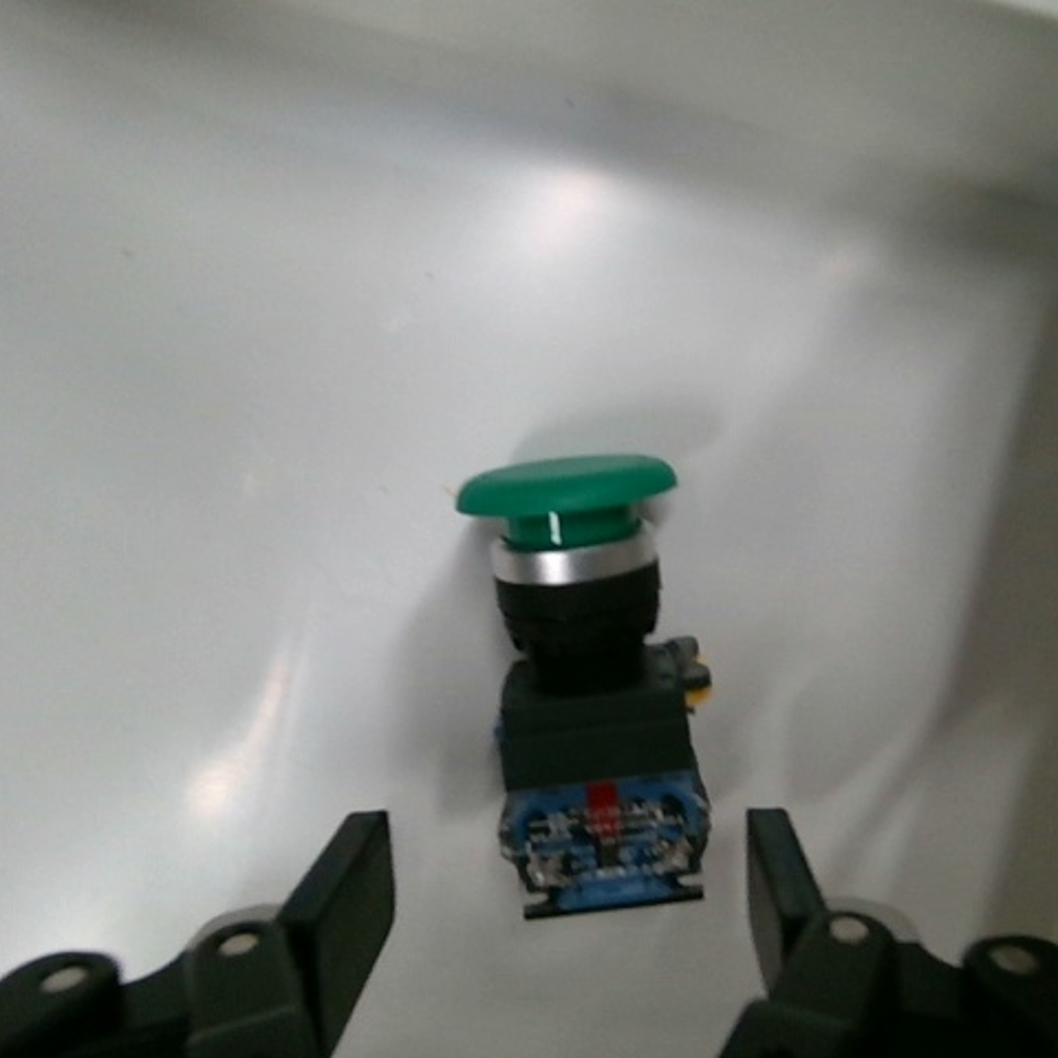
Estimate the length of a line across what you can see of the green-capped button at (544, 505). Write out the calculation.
Actual span ≈ 3.4 cm
Edges: (471, 514), (661, 492)
Span in pixels = √((661 − 471)² + (514 − 492)²) = 191 px
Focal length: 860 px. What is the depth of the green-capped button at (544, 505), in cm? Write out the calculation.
Depth = focal length × actual span / span in pixels = 860 × 3.4 / 191 = 15.3 cm
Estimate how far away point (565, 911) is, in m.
0.160
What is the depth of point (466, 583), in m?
0.175
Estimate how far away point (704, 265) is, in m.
0.168
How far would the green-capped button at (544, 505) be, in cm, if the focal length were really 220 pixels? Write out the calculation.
Depth = focal length × actual span / span in pixels = 220 × 3.4 / 191 = 3.9 cm
